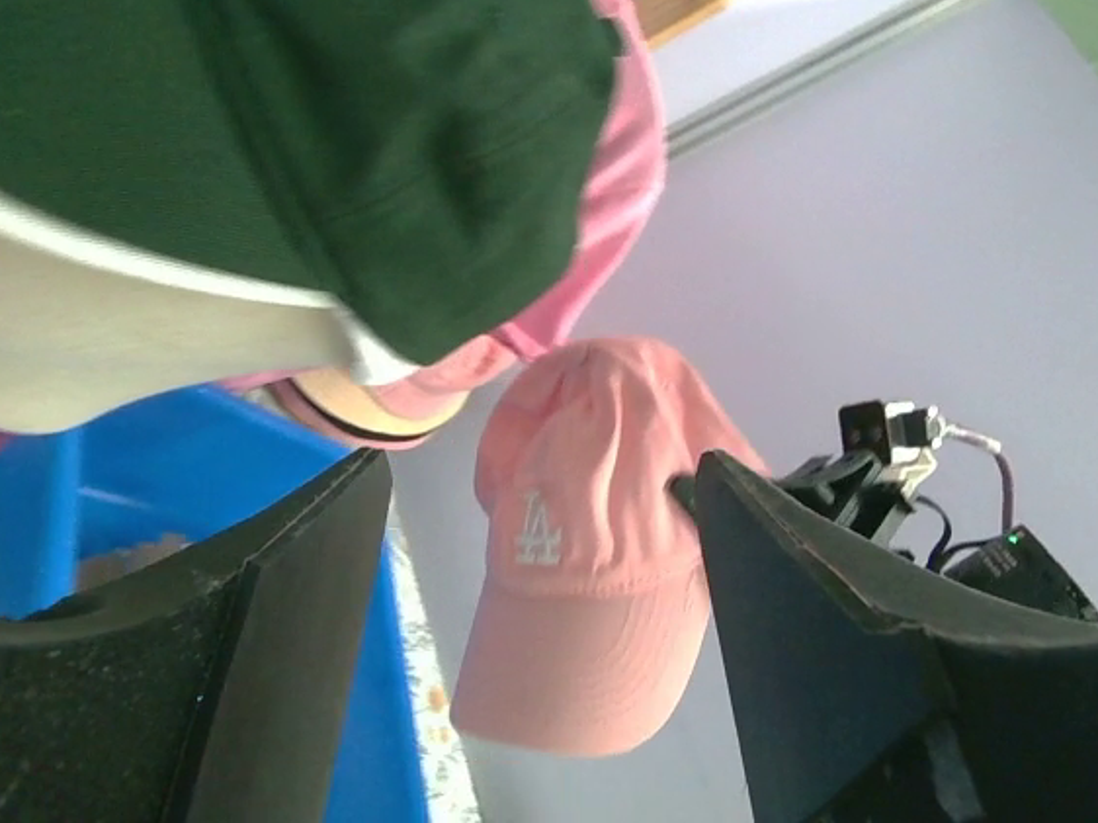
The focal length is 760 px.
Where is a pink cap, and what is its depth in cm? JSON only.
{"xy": [594, 603], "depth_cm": 38.6}
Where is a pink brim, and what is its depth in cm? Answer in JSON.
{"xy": [577, 677], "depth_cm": 37.7}
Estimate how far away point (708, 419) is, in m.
0.431
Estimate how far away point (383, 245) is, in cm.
21.2
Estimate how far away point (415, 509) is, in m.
0.999
